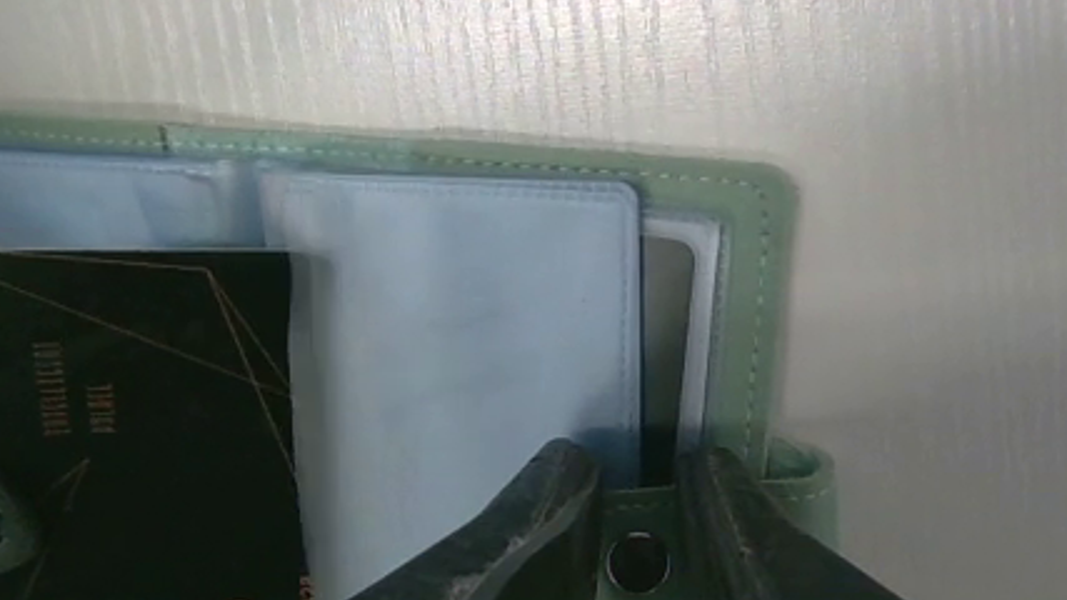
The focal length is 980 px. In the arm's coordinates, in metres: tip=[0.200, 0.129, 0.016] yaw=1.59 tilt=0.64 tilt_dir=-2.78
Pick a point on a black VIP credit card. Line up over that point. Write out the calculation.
Black VIP credit card: at (113, 378)
Going straight down, the gripper lands at: (653, 454)
Gap right in the image ≈ -0.080 m
Gap up in the image ≈ 0.013 m
Image right, in the arm's axes = (cos(yaw), sin(yaw)) = (cos(1.59), sin(1.59)) = (-0.019, 1.000)
Image up, in the arm's axes = (-sin(yaw), cos(yaw)) = (-1.000, -0.019)
Move = gap right × image right + gap up × image up = -0.080 × (-0.019, 1.000) + 0.013 × (-1.000, -0.019) = (-0.011, -0.080) m
Goal = tip + move = (0.200, 0.129) + (-0.011, -0.080) = (0.189, 0.049) m
Distance to move = √((-0.011)² + (-0.080)²) = 0.081 m
Lined up before the move (within 0.02 m)? 0.081 ≥ 0.02, so no
